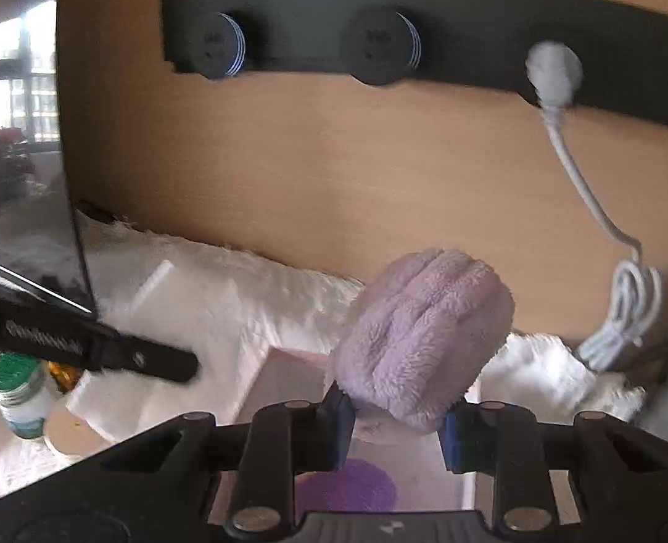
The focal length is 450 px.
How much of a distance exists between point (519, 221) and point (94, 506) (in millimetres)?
352

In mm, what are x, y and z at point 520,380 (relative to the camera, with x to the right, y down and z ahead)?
(170, 100, 392)

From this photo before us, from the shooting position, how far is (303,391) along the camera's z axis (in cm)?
41.1

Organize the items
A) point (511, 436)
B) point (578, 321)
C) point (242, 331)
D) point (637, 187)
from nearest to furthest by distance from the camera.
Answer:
point (511, 436), point (637, 187), point (578, 321), point (242, 331)

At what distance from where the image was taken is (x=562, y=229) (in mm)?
333

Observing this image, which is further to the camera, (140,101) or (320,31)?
(140,101)

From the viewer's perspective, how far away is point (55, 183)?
1.220 ft

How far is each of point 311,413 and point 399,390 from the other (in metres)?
0.020

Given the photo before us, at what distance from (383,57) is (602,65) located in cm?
15.1

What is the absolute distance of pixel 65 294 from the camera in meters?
0.439

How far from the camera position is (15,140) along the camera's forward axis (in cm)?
37.9

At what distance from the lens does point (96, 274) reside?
1.699 feet

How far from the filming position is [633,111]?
0.253 metres

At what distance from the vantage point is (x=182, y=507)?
0.193ft

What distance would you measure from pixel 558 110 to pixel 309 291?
0.294 meters

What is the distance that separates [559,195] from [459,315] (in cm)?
27.3

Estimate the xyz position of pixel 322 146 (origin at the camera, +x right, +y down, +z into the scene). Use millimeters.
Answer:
(-12, -108, 391)

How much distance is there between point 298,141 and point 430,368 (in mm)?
335

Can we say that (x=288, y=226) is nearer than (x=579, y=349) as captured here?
No

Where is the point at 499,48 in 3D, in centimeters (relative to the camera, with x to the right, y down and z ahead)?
(10.8, -15.3, 27.4)

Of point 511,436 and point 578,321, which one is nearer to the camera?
point 511,436

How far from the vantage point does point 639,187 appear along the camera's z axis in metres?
0.287

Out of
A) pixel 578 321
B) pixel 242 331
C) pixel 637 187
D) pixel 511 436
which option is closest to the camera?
pixel 511 436
